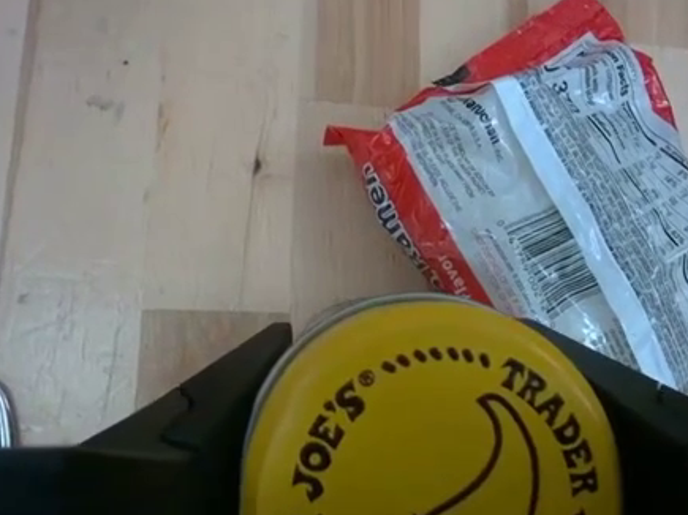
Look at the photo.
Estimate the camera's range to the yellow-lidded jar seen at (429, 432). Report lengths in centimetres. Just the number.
6.2
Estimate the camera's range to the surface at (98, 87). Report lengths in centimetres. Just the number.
17.0
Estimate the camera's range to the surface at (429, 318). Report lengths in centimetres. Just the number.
6.6
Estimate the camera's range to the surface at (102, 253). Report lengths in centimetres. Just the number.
16.4
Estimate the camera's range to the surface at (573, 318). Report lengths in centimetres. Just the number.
14.6
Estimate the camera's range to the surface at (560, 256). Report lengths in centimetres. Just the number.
14.7
